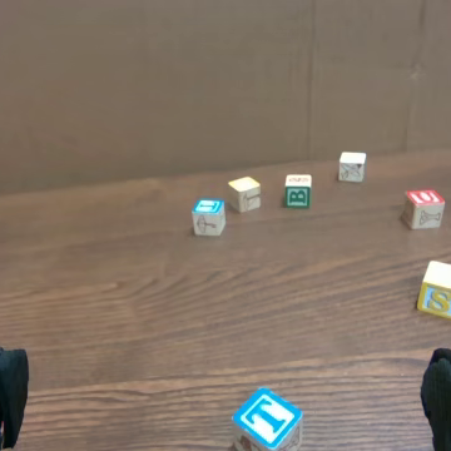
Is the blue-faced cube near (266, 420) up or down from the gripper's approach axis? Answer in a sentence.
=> The gripper should go down.
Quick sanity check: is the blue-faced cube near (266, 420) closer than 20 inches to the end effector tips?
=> Yes.
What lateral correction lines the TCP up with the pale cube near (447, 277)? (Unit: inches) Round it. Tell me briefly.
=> From here, 7 inches right.
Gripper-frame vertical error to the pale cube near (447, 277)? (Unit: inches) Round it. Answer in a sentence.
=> You'd move 4 inches down.
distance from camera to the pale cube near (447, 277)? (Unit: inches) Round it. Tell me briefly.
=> About 12 inches.
